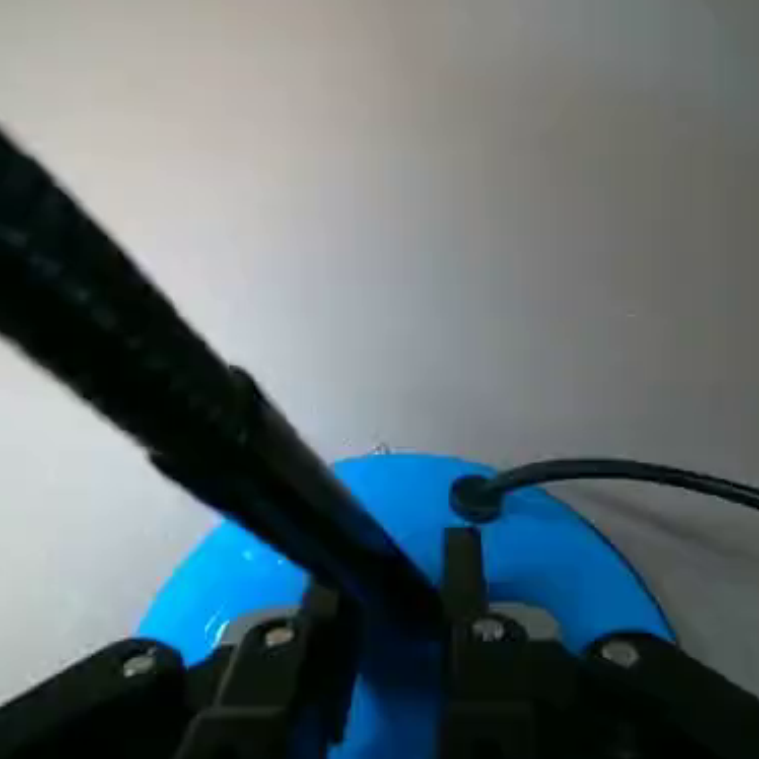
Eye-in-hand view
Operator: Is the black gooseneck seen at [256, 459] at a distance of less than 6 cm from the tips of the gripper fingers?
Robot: no
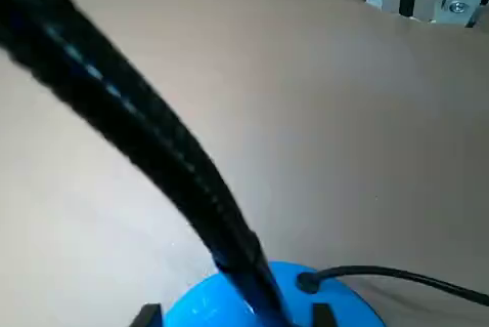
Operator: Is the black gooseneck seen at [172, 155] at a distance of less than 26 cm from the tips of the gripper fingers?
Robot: yes
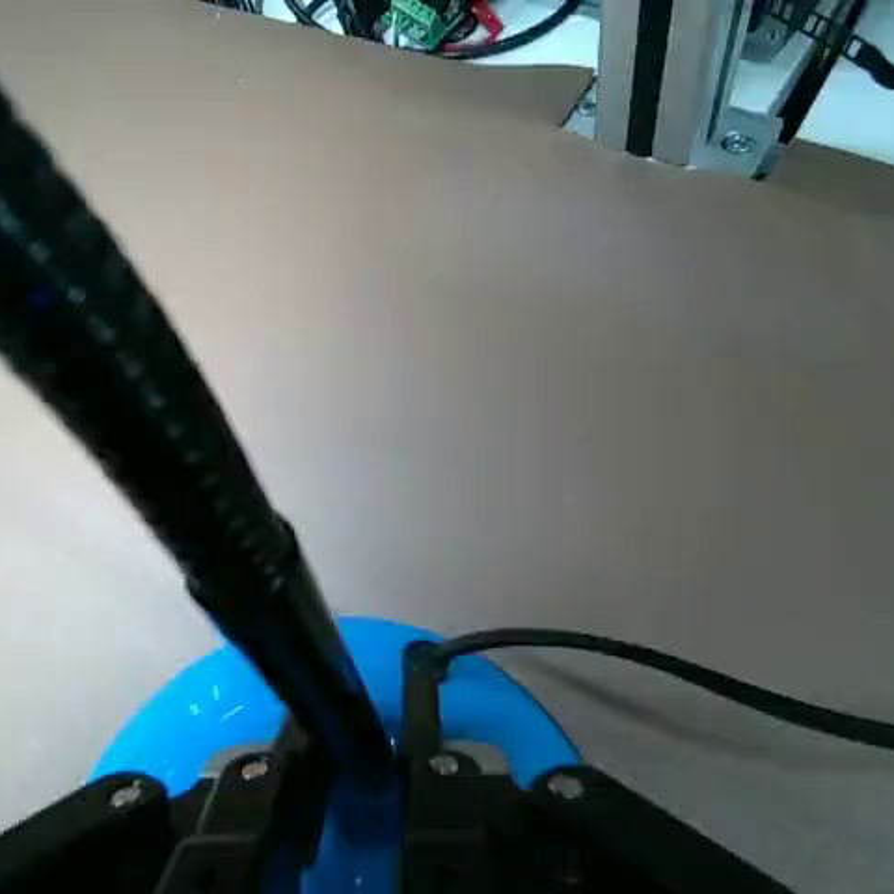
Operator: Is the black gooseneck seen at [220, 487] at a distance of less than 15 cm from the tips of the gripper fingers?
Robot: yes
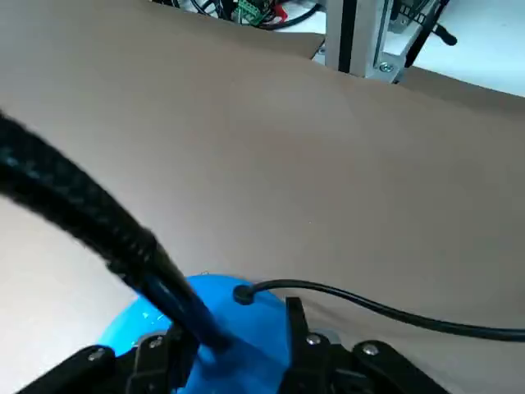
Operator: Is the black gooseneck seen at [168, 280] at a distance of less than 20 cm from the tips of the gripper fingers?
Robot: yes
